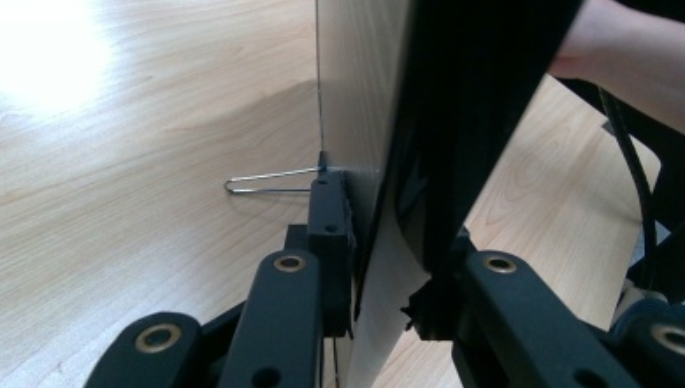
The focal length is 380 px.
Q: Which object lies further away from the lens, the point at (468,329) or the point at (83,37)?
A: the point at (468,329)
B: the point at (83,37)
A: B: the point at (83,37)
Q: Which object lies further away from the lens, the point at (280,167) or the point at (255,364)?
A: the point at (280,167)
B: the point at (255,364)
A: A: the point at (280,167)
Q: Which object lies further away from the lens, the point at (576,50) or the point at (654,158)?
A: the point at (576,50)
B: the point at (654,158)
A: B: the point at (654,158)
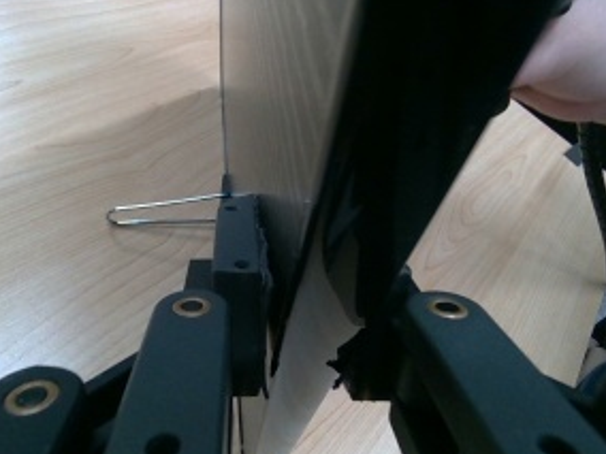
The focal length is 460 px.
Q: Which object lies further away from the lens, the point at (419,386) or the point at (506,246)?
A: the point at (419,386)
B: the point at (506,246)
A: B: the point at (506,246)
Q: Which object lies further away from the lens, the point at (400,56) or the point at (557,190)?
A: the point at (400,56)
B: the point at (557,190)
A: B: the point at (557,190)
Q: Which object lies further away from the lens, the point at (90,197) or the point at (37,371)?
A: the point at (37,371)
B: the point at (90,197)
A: B: the point at (90,197)
